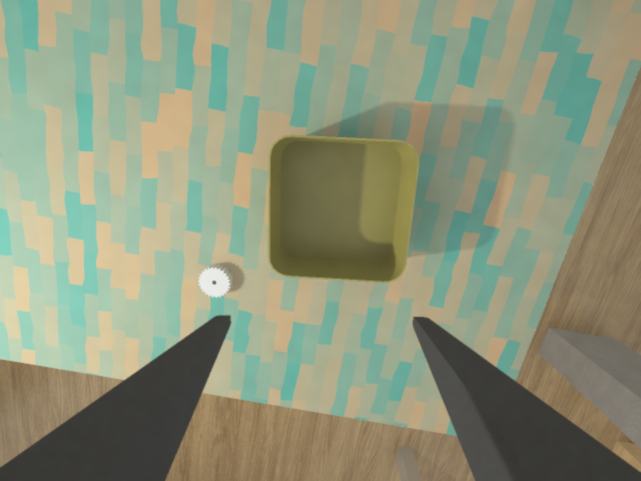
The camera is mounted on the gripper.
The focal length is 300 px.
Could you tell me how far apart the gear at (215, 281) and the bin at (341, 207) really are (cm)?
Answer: About 23.6 cm
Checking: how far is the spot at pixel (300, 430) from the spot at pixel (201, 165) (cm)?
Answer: About 173.4 cm
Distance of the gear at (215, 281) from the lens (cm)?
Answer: About 50.0 cm
